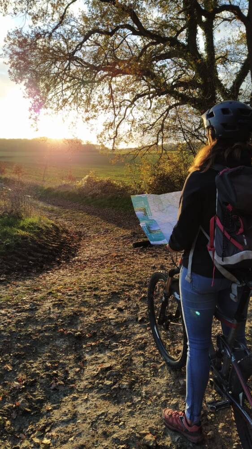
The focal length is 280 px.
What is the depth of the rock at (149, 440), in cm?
229.1
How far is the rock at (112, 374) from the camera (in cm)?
318.6
